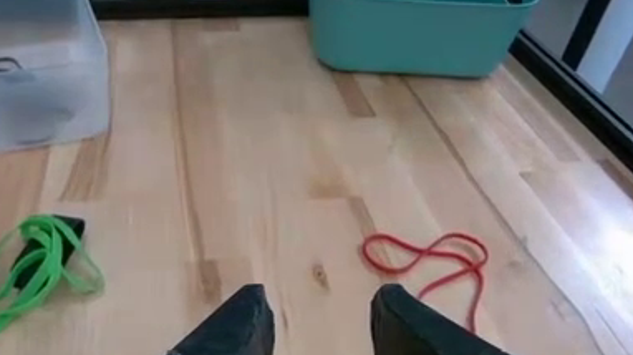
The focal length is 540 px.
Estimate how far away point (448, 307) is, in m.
0.316
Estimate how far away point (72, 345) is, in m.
0.282
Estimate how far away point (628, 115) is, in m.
2.086
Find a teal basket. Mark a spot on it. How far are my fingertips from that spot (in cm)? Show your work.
Where the fingertips would meet: pixel (330, 310), depth ≈ 10.9 cm
Teal basket: pixel (396, 22), depth ≈ 46.4 cm
Ahead = object depth - fingertip depth = 46.4 - 10.9 = 35.5 cm
Right of the fingertips ≈ 9.2 cm
Down from the fingertips ≈ -18.7 cm
Distance = √(ahead² + right² + down²) = √(35.5² + 9.2² + (-18.7)²) = 41.2 cm
